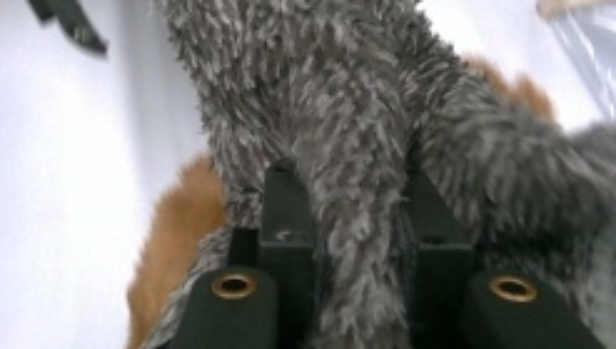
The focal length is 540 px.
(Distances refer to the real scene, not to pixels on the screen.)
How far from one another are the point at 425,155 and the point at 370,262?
4.4 centimetres

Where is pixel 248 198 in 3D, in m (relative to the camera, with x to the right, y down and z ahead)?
(-0.014, 0.005, 0.122)

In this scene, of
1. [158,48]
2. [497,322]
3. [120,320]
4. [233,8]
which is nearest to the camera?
[497,322]

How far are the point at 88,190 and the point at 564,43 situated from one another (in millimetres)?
247

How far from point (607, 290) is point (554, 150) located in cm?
2.6

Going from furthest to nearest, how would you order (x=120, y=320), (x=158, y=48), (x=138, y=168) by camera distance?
(x=158, y=48) → (x=138, y=168) → (x=120, y=320)

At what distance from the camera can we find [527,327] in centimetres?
6.6

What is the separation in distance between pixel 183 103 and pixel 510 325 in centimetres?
22.3

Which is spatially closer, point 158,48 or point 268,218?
point 268,218

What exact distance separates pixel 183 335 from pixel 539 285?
0.047m

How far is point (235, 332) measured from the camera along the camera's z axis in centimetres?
6.4

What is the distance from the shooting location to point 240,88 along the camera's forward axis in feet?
0.410

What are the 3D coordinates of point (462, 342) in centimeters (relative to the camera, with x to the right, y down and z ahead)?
(2.1, 2.3, 7.6)

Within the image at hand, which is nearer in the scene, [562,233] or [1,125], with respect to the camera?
[562,233]

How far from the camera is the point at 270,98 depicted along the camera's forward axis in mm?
121

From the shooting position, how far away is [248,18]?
126 mm

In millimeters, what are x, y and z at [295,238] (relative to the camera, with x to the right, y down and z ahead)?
(-2, 9, 81)

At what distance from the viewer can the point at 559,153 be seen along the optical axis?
100 mm

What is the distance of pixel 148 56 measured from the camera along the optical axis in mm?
279

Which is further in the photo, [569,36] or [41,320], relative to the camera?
[569,36]

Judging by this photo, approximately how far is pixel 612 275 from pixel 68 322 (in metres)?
0.199

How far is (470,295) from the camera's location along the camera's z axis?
2.87 inches

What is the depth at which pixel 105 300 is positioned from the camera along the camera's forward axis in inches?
8.78
